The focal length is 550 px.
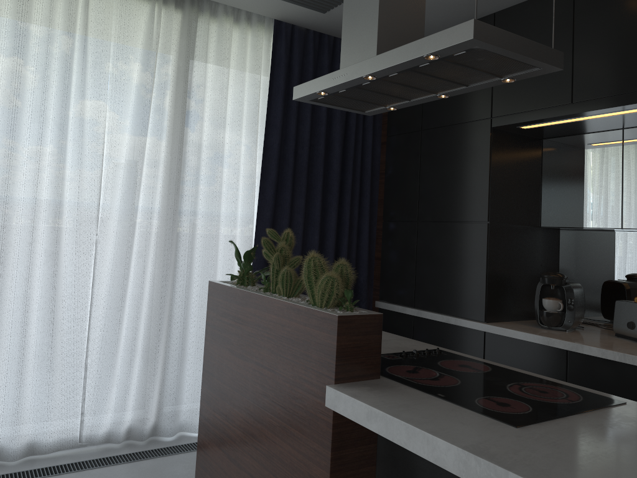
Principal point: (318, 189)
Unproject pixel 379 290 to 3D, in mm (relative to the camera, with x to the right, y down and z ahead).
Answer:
(427, 711, 3869)

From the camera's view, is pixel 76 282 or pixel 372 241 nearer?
pixel 76 282

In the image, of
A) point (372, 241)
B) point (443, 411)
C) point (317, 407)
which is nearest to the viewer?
point (443, 411)

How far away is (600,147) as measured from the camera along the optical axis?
3094mm

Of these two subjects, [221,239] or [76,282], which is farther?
[221,239]

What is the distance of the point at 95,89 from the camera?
117 inches

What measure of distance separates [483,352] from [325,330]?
169cm

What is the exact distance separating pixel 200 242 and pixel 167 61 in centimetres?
108

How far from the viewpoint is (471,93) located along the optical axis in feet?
10.8

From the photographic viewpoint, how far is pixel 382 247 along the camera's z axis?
3867 mm

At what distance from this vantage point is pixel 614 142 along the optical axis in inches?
119

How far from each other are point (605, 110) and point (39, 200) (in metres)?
2.84

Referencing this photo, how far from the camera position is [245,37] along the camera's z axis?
11.3 feet

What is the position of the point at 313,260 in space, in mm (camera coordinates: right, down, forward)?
(-16, 238, 1853)

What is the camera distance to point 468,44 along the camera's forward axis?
1.66 meters

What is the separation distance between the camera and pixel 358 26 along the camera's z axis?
2271mm

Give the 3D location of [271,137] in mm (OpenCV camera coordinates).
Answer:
(-298, -331, 3490)

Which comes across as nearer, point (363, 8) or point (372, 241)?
point (363, 8)

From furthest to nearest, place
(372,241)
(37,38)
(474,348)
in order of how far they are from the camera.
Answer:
(372,241) > (474,348) > (37,38)

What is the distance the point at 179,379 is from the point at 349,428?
5.81 feet

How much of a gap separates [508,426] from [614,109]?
1.82 metres

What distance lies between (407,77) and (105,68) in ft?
5.88

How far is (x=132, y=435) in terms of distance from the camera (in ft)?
9.96
